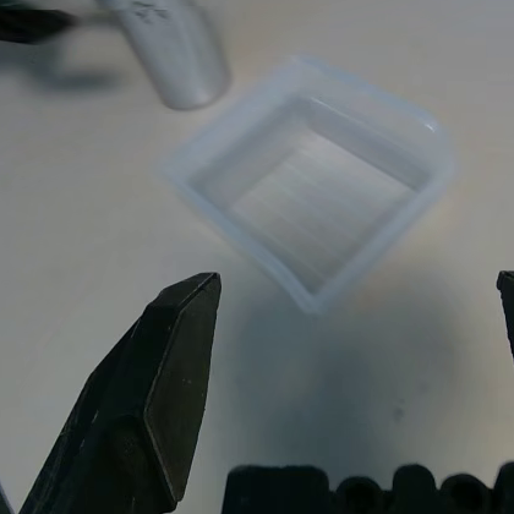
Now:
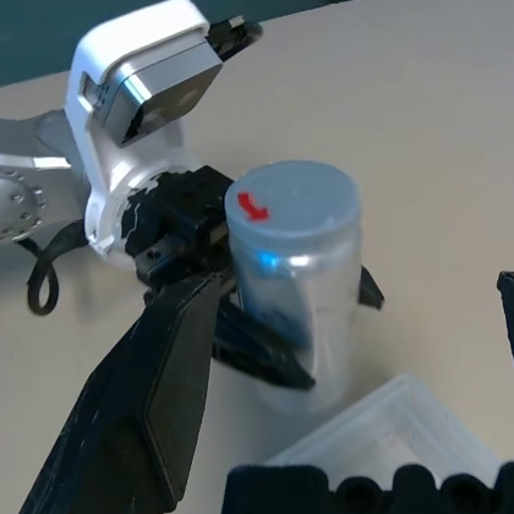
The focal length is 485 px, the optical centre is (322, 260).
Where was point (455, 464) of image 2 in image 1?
[370, 150]
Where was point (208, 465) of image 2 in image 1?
[152, 214]
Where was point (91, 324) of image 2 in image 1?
[25, 149]
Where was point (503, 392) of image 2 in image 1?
[410, 88]
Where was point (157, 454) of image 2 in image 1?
on the gripper
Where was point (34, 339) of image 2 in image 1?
out of view
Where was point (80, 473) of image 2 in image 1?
on the gripper
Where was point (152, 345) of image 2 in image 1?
on the gripper
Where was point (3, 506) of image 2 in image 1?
out of view
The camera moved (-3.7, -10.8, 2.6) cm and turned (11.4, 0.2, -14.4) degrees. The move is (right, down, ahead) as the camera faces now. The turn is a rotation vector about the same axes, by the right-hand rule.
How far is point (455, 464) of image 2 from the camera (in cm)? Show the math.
Match in image 1: (370, 150)
Lens distortion: small
Without the rotation = (370, 150) rotated by (-11.4, -0.2, 14.4) degrees = (381, 262)
Disparity in y = 262 - 464 = -202 px
Pixels from centre = 262 - 260 = 2 px
Depth = (focal length * move down - pixels from centre * move ahead) / disparity = (485 * (-10.8) - 2 * 2.6) / (-202) = (-5238 - 5.2) / (-202) = -5243.2 / (-202) = 26.0 cm
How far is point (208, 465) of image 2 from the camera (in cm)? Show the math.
Match in image 1: (152, 214)
Lens distortion: small
Without the rotation = (152, 214) rotated by (-11.4, -0.2, 14.4) degrees = (156, 269)
Disparity in y = 269 - 465 = -196 px
Pixels from centre = 269 - 260 = 9 px
Depth = (focal length * move down - pixels from centre * move ahead) / disparity = (485 * (-10.8) - 9 * 2.6) / (-196) = (-5238 - 23.4) / (-196) = -5261.4 / (-196) = 26.8 cm
